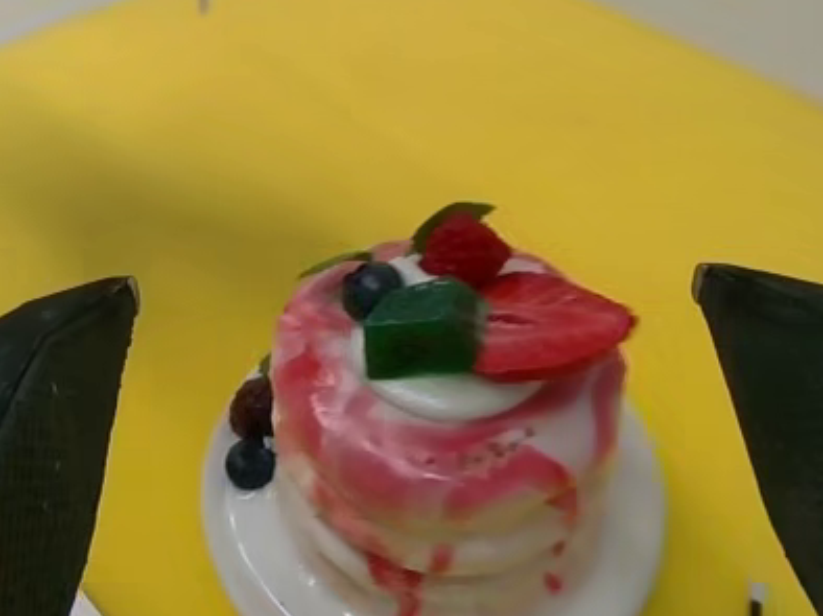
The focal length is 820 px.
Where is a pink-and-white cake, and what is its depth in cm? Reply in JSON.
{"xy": [445, 372], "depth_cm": 16.4}
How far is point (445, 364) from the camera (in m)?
0.163
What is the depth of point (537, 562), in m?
0.176
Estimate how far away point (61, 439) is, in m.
0.076
